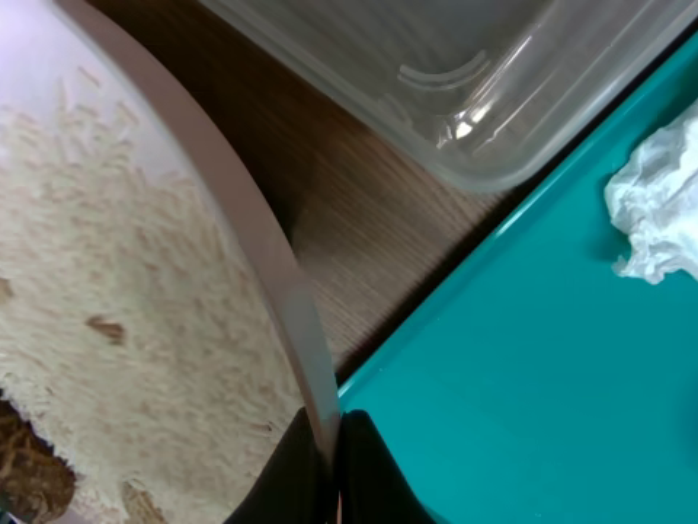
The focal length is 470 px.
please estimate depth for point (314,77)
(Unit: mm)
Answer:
229
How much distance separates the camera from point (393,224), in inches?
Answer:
10
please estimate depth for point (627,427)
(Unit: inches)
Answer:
11
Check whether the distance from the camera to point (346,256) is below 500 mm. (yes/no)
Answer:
yes
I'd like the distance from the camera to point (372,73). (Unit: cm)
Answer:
22
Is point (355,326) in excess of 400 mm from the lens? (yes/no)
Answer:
no
